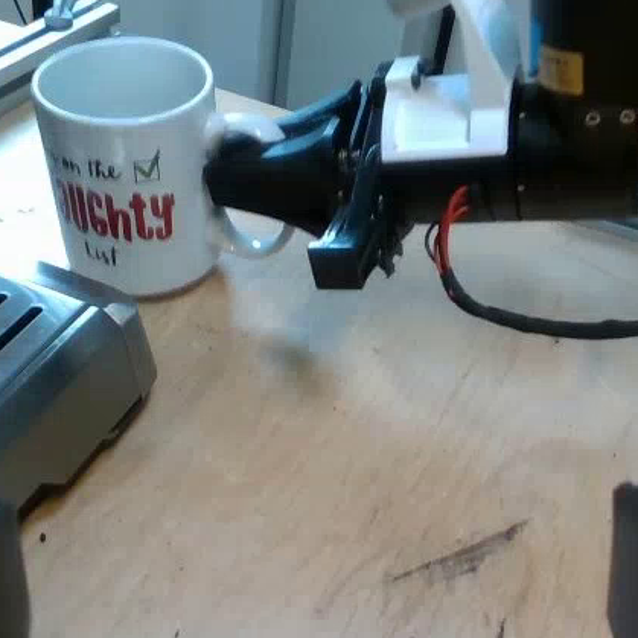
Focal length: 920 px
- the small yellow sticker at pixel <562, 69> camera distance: 0.33 metres
